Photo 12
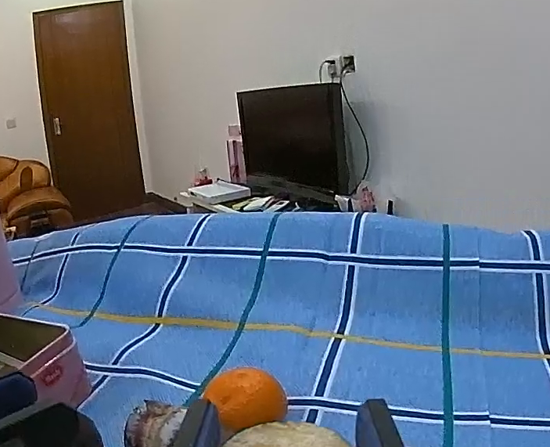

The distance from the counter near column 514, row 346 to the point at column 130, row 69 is 4.68 m.
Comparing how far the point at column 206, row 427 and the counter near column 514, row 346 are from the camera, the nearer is the point at column 206, row 427.
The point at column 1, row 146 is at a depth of 3.87 m.
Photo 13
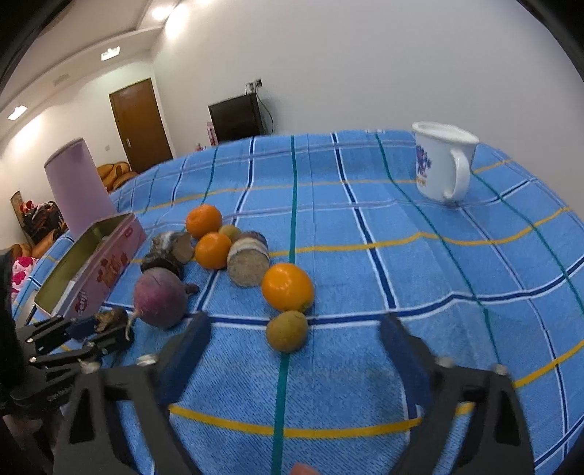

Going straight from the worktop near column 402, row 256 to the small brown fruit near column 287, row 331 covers 0.12 m.
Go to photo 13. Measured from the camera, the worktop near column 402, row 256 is 0.19 m away.
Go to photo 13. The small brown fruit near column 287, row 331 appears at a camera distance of 0.13 m.
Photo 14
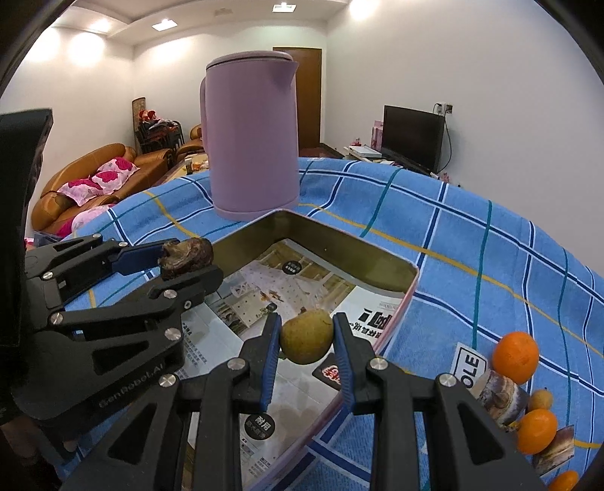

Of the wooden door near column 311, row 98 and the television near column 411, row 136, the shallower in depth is the television.
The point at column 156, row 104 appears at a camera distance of 2.81 m.
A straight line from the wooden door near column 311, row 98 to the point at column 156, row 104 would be 2.86 m long.
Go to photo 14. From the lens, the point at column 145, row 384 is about 0.06 m away.
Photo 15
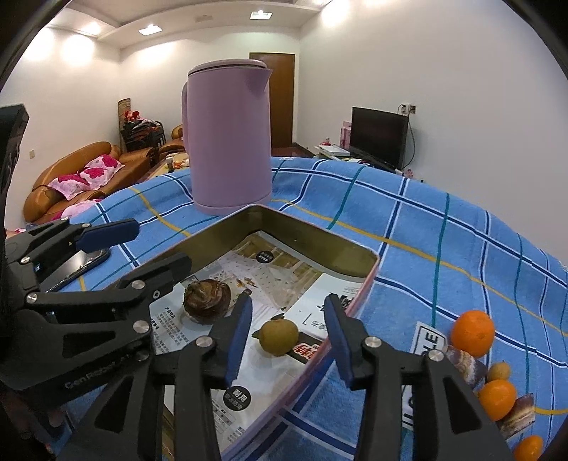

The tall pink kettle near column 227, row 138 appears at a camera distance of 0.26 m.
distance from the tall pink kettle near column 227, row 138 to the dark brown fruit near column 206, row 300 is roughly 0.21 m
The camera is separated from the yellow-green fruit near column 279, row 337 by 0.14 m.
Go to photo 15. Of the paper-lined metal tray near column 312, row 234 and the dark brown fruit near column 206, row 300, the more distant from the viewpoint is the paper-lined metal tray.
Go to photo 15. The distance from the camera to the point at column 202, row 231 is 0.20 m.
